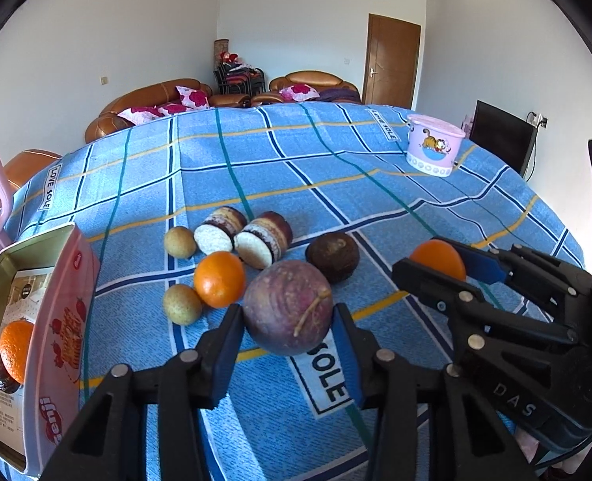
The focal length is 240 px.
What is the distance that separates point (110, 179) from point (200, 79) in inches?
154.61

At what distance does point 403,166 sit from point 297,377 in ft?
1.128

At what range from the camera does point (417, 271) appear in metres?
0.115

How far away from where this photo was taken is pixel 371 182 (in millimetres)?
279

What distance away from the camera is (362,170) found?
299 mm

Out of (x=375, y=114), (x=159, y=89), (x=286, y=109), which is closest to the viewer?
(x=286, y=109)

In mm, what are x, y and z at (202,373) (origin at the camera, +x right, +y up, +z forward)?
(-30, -44, 66)

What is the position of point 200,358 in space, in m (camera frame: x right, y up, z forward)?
(-0.032, -0.040, 0.070)

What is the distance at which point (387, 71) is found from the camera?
313.1 centimetres

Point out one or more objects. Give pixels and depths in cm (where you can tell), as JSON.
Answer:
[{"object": "dark brown fruit", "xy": [333, 257], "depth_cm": 16.2}, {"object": "pink cartoon tub", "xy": [434, 144], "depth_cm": 30.6}, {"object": "pink tin", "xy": [58, 334]}, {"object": "large purple passion fruit", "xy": [287, 307], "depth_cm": 9.9}]

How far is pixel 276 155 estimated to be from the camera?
0.323 meters

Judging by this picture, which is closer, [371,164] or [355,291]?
[355,291]

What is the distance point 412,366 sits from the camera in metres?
0.065

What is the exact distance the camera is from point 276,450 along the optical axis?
83 mm

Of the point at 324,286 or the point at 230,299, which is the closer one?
the point at 324,286

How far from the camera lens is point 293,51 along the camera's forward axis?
10.271ft

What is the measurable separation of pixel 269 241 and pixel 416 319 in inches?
4.53

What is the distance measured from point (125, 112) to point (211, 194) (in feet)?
7.650
